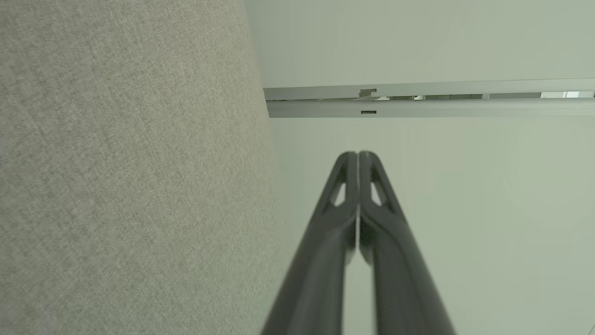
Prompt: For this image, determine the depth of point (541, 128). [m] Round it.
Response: about 0.67 meters

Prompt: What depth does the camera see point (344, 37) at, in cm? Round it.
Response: about 65 centimeters

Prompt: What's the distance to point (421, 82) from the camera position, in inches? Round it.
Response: about 26 inches

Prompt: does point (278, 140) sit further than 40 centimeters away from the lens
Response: yes

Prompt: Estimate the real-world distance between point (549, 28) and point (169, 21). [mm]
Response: about 664 millimeters

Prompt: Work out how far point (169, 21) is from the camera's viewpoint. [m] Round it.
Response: about 0.25 meters

